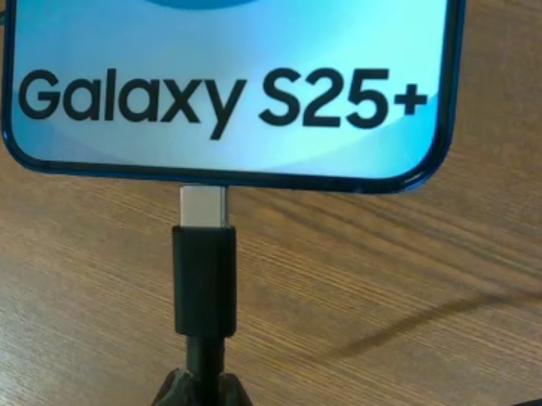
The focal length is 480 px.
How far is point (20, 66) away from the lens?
0.084 metres

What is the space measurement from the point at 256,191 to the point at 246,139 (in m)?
0.226

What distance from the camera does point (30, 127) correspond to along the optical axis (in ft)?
0.275

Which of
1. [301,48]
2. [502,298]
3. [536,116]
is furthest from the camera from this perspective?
[536,116]

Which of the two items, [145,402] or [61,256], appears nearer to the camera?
[145,402]

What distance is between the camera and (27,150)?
0.084m

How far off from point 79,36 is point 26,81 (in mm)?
13

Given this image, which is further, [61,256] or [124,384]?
[61,256]

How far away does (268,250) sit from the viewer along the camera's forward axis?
0.971 feet

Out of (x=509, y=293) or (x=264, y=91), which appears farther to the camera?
(x=509, y=293)

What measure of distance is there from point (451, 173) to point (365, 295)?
0.288 feet

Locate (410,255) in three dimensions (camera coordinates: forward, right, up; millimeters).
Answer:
(289, 79, -30)

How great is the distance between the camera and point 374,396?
0.274 metres

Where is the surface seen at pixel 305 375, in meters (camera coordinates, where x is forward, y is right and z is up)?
(0.279, 0.019, -0.099)

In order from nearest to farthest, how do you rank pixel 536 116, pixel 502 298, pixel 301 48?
pixel 301 48, pixel 502 298, pixel 536 116

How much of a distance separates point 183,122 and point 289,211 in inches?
8.78

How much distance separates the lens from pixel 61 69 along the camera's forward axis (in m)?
0.083

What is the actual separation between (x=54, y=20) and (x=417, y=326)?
25.2cm

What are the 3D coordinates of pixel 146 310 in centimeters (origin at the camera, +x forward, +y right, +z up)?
(29.3, -7.8, -6.7)

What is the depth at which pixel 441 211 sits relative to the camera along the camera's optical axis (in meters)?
0.293

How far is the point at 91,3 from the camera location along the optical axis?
0.082 meters

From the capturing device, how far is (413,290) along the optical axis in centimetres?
28.4

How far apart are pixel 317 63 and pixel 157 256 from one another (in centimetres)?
24.3
